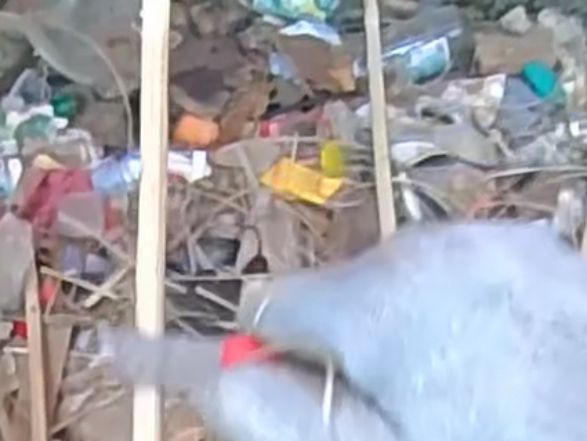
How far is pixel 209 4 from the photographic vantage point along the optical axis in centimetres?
137.0

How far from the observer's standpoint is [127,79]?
125.1 cm

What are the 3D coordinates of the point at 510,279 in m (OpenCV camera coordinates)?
(0.063, 0.017, 0.313)

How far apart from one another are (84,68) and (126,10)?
0.311 feet

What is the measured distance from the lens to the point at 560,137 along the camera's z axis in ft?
4.151

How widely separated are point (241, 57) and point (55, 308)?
410 mm

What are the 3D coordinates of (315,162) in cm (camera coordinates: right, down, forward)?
(2.4, -6.2, 117.8)

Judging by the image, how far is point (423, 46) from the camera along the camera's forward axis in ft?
4.344

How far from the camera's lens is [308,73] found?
1.278 metres

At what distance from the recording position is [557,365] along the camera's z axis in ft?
0.964

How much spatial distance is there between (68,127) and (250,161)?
21.1 cm

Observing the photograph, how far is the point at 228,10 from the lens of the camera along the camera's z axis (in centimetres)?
135.1

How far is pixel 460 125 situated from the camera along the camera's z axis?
124.7 centimetres

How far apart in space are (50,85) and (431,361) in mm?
1025

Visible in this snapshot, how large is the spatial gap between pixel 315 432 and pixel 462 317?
0.052 meters

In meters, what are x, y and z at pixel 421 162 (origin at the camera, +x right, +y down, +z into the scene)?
(0.140, -0.062, 1.184)

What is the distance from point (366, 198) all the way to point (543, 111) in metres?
0.286

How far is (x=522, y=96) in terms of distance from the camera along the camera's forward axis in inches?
52.01
